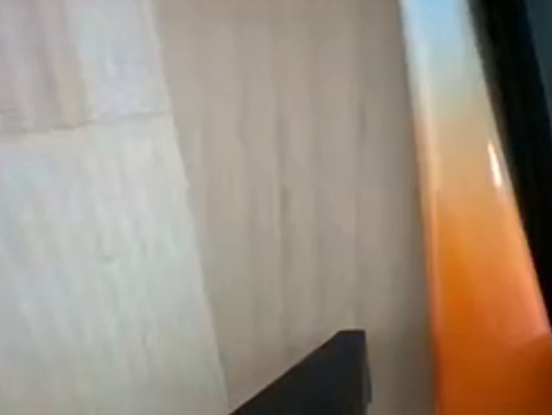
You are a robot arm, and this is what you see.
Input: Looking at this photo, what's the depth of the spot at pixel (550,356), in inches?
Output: 3.9in
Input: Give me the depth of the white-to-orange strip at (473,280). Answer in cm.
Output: 10.3cm
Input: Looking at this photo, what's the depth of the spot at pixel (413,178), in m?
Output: 0.114m
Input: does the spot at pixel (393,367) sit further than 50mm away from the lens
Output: yes
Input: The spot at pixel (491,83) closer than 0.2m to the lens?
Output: yes
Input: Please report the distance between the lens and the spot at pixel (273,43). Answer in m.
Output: 0.116m
